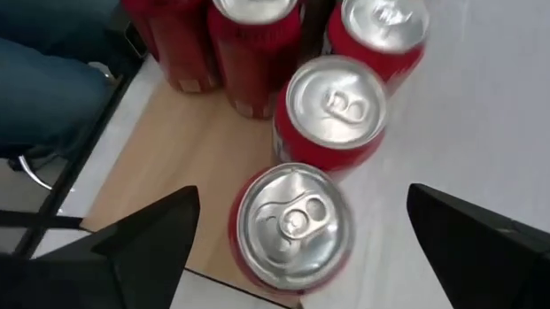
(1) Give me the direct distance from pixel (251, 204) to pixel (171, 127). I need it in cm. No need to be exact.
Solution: ~17 centimeters
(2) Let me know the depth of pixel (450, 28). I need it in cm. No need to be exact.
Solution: ~37 centimeters
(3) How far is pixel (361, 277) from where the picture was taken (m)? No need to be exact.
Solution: ~0.27 meters
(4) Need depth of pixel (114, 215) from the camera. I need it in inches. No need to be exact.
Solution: ~10 inches
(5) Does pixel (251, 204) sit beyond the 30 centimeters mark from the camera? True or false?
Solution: false
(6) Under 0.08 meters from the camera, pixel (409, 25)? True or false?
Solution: false
